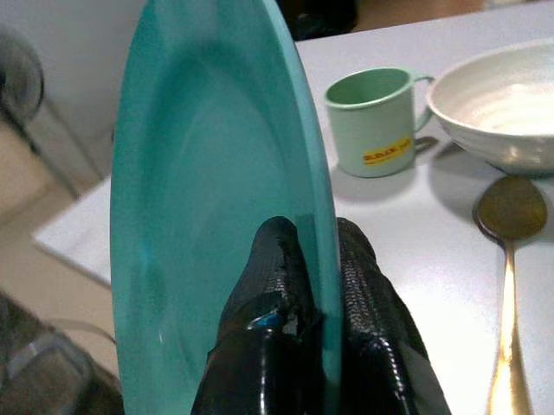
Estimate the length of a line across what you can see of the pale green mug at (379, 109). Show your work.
Physical size ≈ 11.4 cm
Edge pixels: (379, 67), (379, 175)
Size in the image = 175 - 67 = 108 px
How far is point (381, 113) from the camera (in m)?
0.324
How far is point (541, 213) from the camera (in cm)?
26.6
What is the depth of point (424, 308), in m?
0.243
